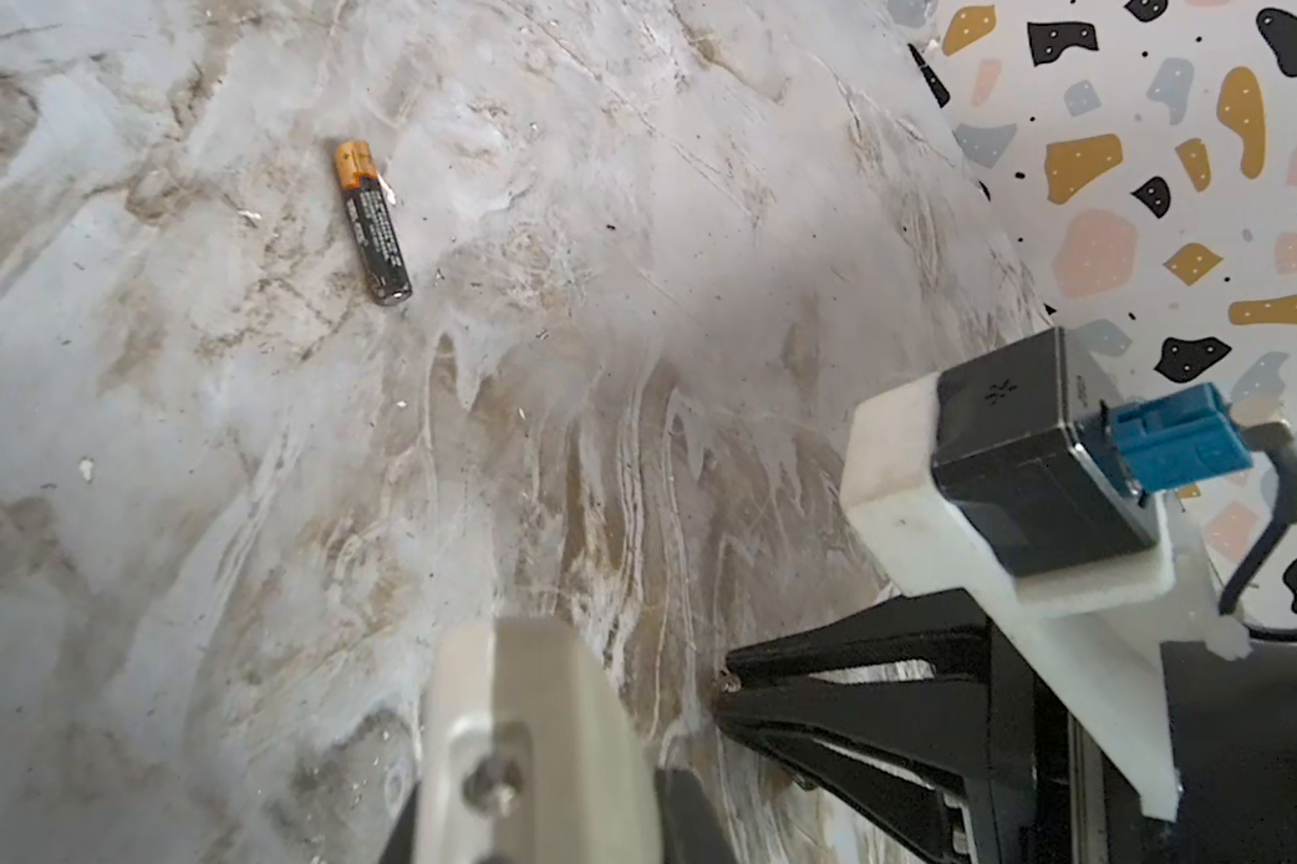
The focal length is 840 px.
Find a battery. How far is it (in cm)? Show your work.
Position in the image: (357, 174)
Opposite edges: (348, 141), (394, 301)
Size in pixels = √((394 − 348)² + (301 − 141)²) = 166 px
Real size ≈ 4.4 cm
Distance from the camera = focal length × real size ÷ size in pixels = 840 × 4.4 ÷ 166 = 22.3 cm
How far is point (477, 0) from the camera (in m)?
0.30
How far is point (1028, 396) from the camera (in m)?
0.15
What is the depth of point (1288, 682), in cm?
17.7
